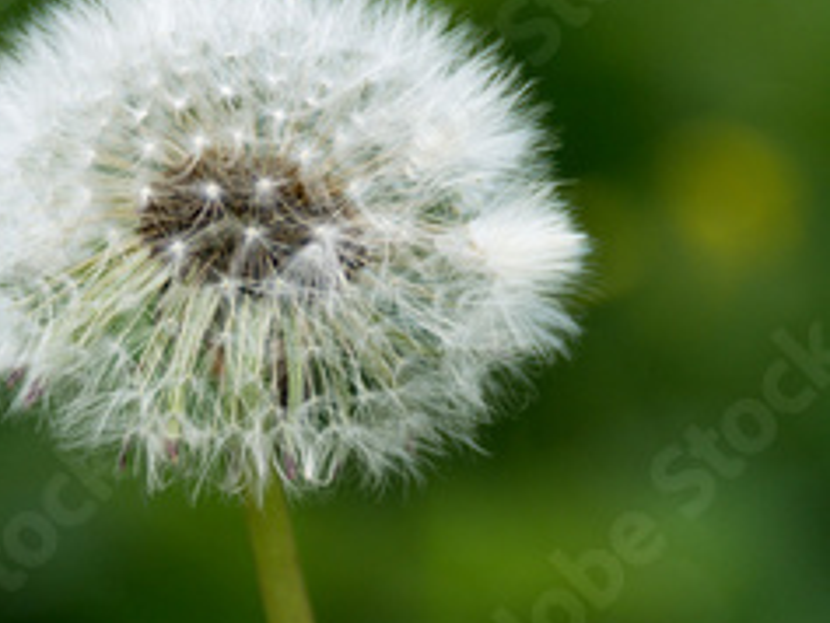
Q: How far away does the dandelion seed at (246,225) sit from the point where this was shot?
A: 20.1 cm
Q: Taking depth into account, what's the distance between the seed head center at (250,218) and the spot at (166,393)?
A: 1.3 cm
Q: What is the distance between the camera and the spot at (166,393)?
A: 20.0 cm
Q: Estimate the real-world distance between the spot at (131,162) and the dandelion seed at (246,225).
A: 1.2 cm
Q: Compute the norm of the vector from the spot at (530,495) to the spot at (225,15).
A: 10.0 cm
